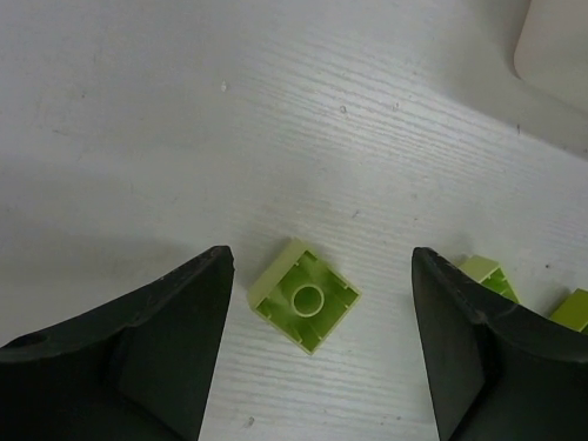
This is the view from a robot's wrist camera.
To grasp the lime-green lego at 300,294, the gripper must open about 0.036 m.
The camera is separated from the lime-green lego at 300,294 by 0.178 m.
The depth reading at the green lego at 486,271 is 0.201 m.
